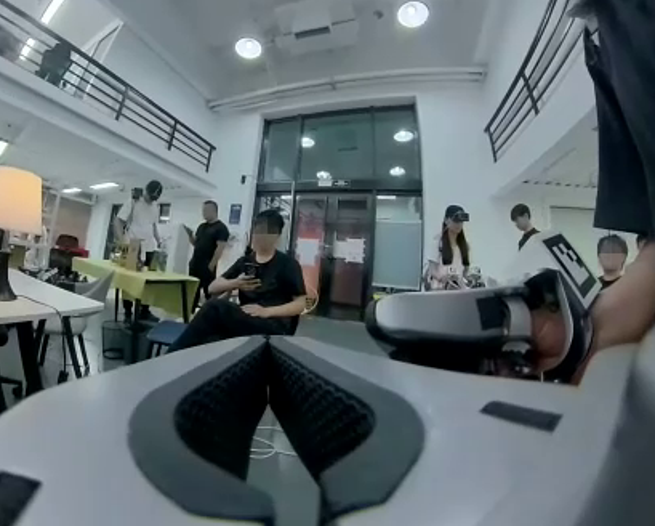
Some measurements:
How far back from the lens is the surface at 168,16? That's 2.45 m.
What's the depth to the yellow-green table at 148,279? 1.39 m or so.
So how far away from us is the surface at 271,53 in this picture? 3.83 m from the camera.
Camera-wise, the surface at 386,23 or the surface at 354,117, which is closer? The surface at 386,23.
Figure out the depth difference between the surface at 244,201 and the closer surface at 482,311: Estimated 4.73 m.
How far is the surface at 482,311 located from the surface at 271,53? ~5.81 m
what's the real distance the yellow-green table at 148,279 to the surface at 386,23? Estimated: 5.50 m.
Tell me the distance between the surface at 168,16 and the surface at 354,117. Around 4.44 m.
